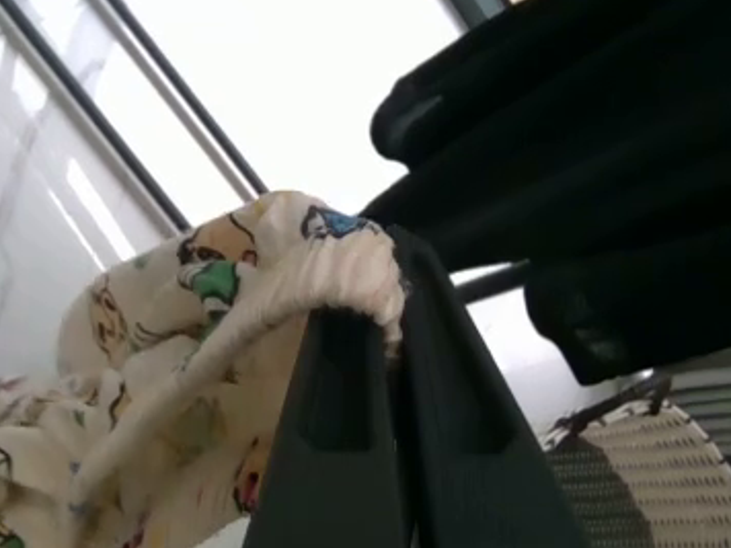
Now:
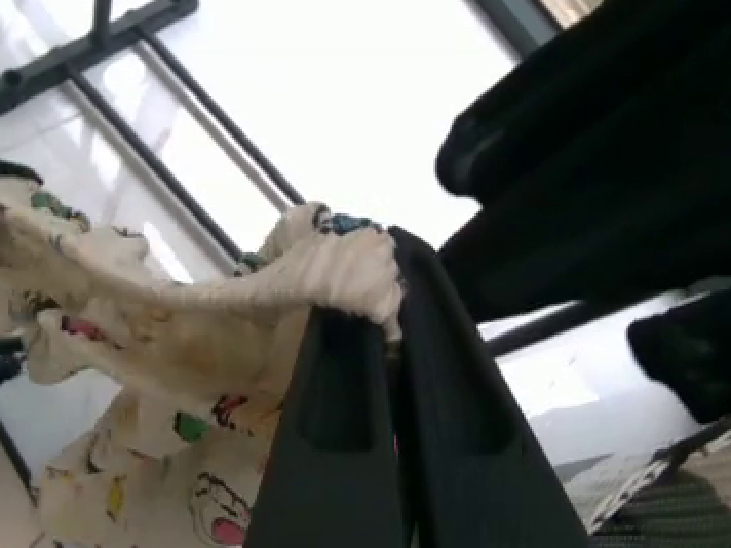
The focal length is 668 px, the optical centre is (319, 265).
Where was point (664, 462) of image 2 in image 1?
[564, 430]
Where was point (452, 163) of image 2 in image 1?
[388, 124]
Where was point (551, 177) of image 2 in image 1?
[484, 145]
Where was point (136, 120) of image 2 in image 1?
[64, 47]
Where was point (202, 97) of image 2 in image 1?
[137, 31]
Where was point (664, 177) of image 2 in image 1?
[592, 153]
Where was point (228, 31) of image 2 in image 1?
out of view
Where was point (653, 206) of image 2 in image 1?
[579, 181]
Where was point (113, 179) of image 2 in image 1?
[35, 109]
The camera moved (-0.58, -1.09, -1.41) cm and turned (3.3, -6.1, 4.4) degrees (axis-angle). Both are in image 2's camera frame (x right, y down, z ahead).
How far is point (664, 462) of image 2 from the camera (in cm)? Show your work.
Same point in image 1: (564, 430)
Lens distortion: small
Corrected for the turn = (564, 430) rotated by (-3.3, 6.1, -4.4) degrees = (667, 457)
Disparity in y = 457 - 462 = -5 px, too small to triangulate
Depth by eye ~ 66.2 cm
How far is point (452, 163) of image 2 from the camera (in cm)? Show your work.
Same point in image 1: (388, 124)
Lens distortion: small
Corrected for the turn = (388, 124) rotated by (-3.3, 6.1, -4.4) degrees = (450, 154)
Disparity in y = 154 - 163 = -9 px, too small to triangulate
Depth by eye ~ 86.1 cm
